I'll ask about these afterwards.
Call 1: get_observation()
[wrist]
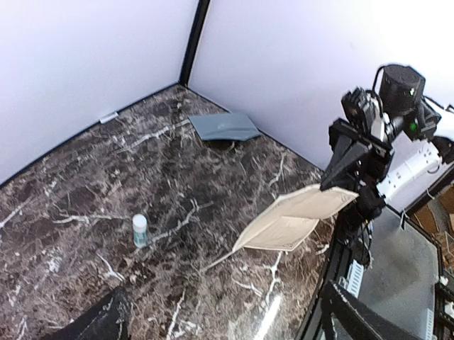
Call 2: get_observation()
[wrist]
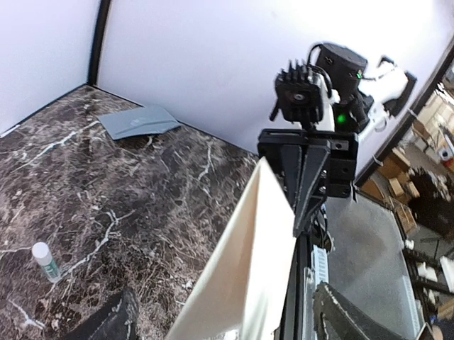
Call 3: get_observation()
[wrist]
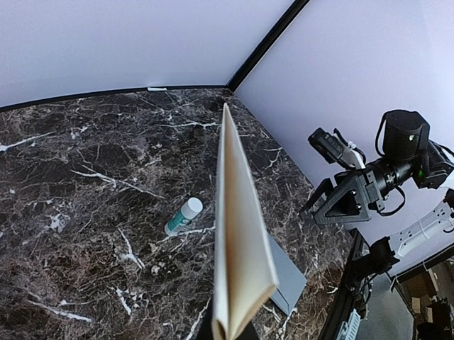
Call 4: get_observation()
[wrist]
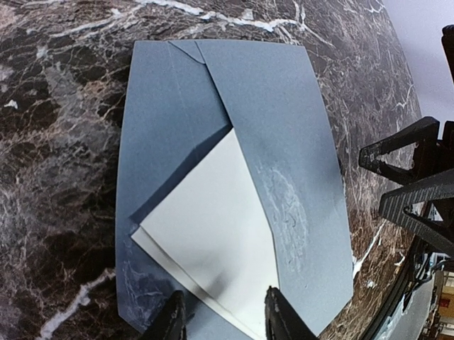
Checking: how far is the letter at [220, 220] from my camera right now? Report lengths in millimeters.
106 mm

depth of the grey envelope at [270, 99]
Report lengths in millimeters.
130 mm

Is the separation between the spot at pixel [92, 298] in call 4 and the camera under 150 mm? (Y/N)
Y

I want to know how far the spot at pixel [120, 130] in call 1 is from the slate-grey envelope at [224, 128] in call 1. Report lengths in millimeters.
318 mm

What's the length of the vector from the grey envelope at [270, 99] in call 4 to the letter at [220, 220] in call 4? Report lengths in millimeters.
71 mm

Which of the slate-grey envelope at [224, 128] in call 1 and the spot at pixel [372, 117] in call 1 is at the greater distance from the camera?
the slate-grey envelope at [224, 128] in call 1

